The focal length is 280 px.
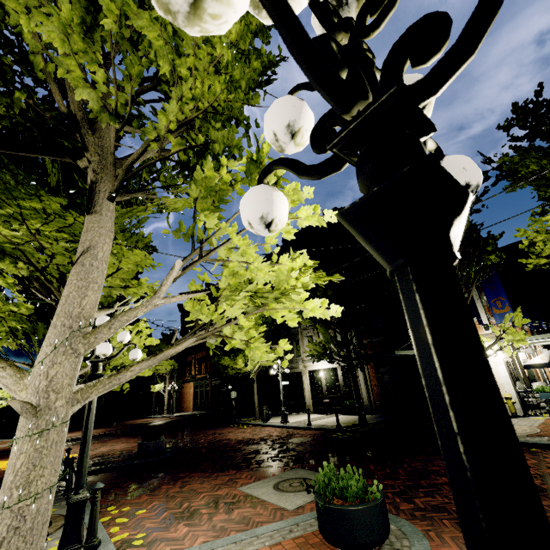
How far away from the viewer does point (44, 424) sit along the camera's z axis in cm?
196

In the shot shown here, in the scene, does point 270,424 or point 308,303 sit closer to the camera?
point 308,303

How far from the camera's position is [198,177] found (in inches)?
87.6

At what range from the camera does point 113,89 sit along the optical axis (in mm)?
2510

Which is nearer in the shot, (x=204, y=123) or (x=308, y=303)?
(x=308, y=303)

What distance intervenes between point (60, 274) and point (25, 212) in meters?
1.08

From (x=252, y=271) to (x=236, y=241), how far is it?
0.30m

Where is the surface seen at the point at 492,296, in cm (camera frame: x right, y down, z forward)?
(1032, 104, 1302)

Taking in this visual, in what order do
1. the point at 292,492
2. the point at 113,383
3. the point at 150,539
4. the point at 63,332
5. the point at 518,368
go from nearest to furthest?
the point at 63,332 < the point at 113,383 < the point at 150,539 < the point at 292,492 < the point at 518,368

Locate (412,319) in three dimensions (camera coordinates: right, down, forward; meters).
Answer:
(0.33, 0.11, 0.66)

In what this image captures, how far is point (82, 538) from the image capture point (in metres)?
4.09

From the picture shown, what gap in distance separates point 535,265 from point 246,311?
10854 millimetres

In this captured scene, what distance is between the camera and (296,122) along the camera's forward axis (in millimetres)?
1216

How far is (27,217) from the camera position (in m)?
3.18

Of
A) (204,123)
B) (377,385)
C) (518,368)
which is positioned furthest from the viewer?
(377,385)

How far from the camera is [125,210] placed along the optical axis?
159 inches

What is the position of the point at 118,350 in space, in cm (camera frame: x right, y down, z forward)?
(-413, 198, 724)

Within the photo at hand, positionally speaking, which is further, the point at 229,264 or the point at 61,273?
the point at 61,273

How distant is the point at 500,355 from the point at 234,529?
43.3ft

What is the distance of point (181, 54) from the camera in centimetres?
282

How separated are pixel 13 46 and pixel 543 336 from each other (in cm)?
1992

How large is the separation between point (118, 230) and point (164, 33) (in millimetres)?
6081

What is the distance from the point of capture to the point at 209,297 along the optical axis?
812 inches
